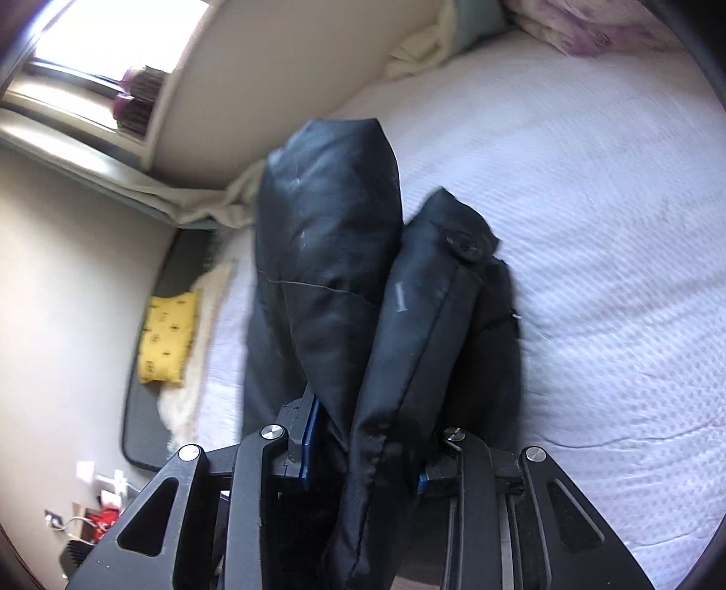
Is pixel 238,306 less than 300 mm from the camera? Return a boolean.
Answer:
false
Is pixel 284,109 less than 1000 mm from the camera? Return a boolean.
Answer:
true
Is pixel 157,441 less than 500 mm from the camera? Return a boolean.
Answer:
false
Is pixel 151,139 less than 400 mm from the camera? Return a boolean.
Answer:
false
